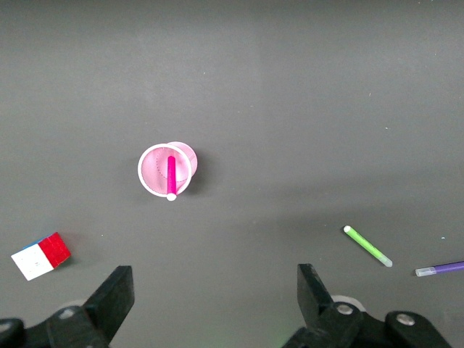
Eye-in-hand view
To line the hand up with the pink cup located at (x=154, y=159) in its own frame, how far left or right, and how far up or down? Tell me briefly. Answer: Go 138 mm to the left and 63 mm up.
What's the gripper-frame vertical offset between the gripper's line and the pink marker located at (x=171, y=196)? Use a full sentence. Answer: In the tool frame, the pink marker located at (x=171, y=196)'s up/down displacement from the approach line is 5 mm up.
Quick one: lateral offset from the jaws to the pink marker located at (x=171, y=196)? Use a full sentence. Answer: Taken left-right from the claw, the pink marker located at (x=171, y=196) is located 93 mm to the left.
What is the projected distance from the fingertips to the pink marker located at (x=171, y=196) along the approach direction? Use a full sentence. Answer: The approach-axis offset between the TCP and the pink marker located at (x=171, y=196) is 296 mm.
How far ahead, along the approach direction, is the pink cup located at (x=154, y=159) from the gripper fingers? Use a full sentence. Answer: Moving straight along its axis, the tool tip reaches the level of the pink cup located at (x=154, y=159) after 359 mm.
